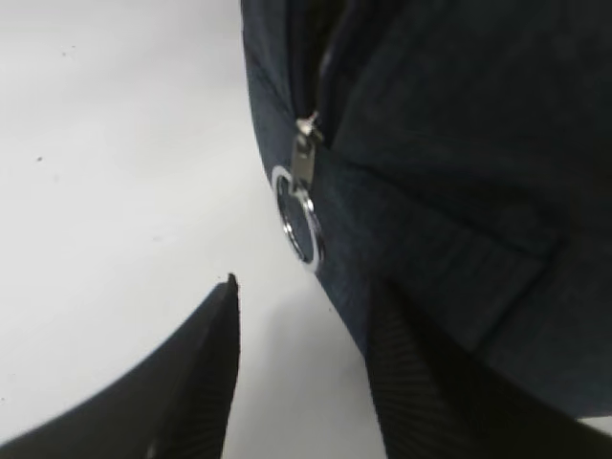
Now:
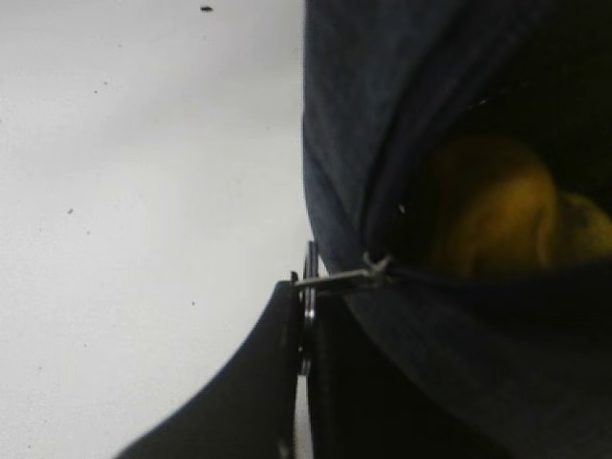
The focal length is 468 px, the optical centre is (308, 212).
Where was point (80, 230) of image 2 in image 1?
[50, 176]
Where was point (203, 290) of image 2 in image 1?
[166, 226]
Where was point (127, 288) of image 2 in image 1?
[95, 225]
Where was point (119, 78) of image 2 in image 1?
[88, 44]
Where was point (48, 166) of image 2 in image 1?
[19, 120]
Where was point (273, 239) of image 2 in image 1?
[231, 182]
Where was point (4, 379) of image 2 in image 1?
out of view
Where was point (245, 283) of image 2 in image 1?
[205, 219]
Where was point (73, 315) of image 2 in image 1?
[42, 248]
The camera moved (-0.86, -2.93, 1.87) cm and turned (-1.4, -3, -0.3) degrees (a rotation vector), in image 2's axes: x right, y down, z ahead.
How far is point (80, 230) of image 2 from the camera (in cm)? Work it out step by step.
In image 1: (50, 176)
Lens distortion: small
Without the rotation = (50, 176) rotated by (1.4, 3, 0.3) degrees = (81, 164)
Parallax in y = 164 - 230 = -66 px
Pixels from centre = 164 - 212 = -48 px
Depth = (focal length * move down - pixels from centre * move ahead) / parallax = (468 * (-2.93) - (-48) * 1.87) / (-66) = (-1371.24 - (-89.76)) / (-66) = -1281.48 / (-66) = 19.4 cm
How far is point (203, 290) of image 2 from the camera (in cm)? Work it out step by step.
In image 1: (166, 226)
Lens distortion: small
Without the rotation = (166, 226) rotated by (1.4, 3, 0.3) degrees = (192, 214)
Parallax in y = 214 - 290 = -76 px
Pixels from centre = 214 - 212 = 2 px
Depth = (focal length * move down - pixels from centre * move ahead) / parallax = (468 * (-2.93) - 2 * 1.87) / (-76) = (-1371.24 - 3.74) / (-76) = -1374.98 / (-76) = 18.1 cm
